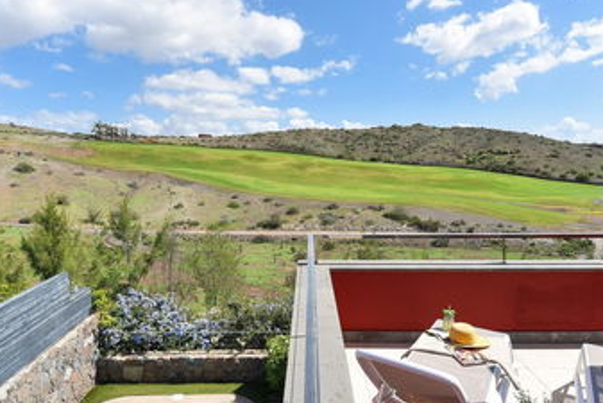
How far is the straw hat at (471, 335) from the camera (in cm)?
341.4
